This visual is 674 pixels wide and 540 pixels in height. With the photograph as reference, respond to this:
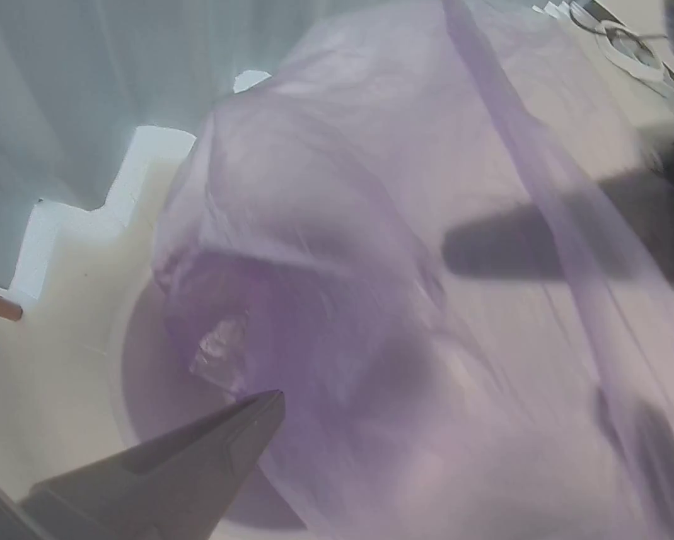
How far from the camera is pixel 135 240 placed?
1.613ft

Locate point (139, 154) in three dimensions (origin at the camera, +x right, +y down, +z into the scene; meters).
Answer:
(-0.330, -0.173, 0.496)

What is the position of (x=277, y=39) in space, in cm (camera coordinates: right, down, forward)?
(-13.5, -42.1, 53.9)

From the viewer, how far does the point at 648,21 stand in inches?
37.18

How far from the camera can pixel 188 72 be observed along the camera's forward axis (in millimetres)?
461

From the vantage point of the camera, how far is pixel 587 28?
1073 mm

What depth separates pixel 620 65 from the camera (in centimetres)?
99.8

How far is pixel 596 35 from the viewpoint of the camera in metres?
1.07

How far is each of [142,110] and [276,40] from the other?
0.27 meters

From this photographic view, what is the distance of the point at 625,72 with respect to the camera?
3.315 feet

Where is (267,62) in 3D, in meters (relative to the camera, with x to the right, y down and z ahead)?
(-0.154, -0.386, 0.566)

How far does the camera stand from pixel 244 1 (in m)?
0.41

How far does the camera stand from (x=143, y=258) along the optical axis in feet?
1.59
